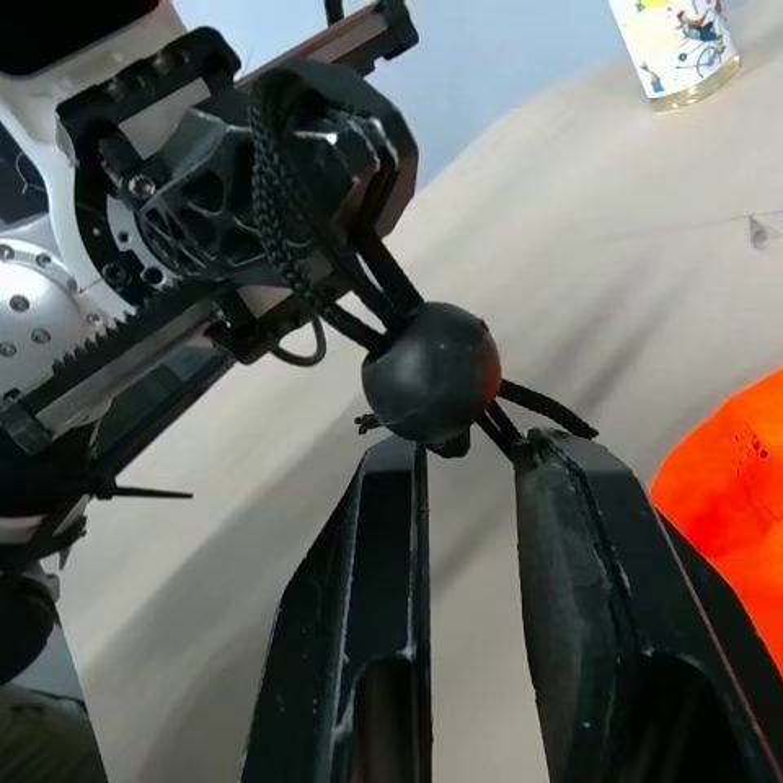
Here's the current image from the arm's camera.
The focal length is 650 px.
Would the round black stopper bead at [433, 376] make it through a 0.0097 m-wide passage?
no
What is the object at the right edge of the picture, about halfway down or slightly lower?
Bright orange object, partly visible
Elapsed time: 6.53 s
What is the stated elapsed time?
The stated elapsed time is 6.53 s.
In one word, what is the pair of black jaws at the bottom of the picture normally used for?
Gripping
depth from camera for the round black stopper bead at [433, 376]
0.088 m
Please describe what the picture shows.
The picture shows black gripper jaws near a round black ball with cords through it, beside a black and silver robotic arm, above a pale surface with a bright orange object and a decorated container.
